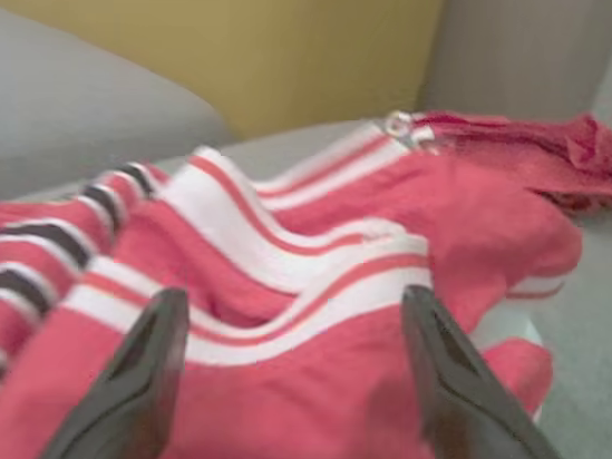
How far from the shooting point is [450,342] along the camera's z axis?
0.088 metres

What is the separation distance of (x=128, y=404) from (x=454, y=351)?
50 millimetres

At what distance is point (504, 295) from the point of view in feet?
0.473

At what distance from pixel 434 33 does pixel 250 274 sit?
2.310 ft

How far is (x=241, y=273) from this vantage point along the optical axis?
0.130 m

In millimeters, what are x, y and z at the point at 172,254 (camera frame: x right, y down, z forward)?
(-32, 6, 130)

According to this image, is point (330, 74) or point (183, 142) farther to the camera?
point (330, 74)

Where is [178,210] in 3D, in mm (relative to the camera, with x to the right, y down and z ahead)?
(-32, -5, 135)

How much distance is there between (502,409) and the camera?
75mm

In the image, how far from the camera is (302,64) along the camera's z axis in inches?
24.65

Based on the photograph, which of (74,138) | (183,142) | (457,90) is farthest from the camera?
(457,90)

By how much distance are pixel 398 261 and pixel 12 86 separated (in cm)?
51.5

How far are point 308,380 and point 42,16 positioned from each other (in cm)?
99.4

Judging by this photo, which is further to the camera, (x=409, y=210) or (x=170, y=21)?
(x=170, y=21)

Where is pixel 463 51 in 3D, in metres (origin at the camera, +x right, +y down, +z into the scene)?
(0.229, -0.259, 0.816)

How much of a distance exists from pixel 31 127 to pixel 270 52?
277 millimetres

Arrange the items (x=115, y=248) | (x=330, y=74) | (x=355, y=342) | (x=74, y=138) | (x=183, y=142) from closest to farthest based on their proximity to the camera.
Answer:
(x=355, y=342) → (x=115, y=248) → (x=74, y=138) → (x=183, y=142) → (x=330, y=74)

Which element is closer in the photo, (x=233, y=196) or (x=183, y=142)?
(x=233, y=196)

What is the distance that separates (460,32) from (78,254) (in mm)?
788

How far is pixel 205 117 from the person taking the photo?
2.004 feet

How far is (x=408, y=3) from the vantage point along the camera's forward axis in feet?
2.240

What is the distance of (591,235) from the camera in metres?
0.350

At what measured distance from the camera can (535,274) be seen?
14.5 cm
